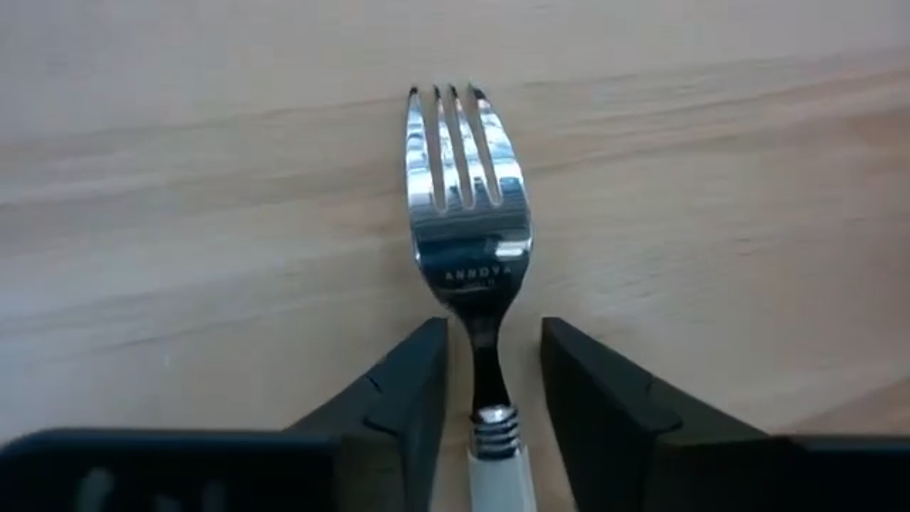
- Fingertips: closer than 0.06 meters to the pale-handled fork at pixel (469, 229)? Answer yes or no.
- yes
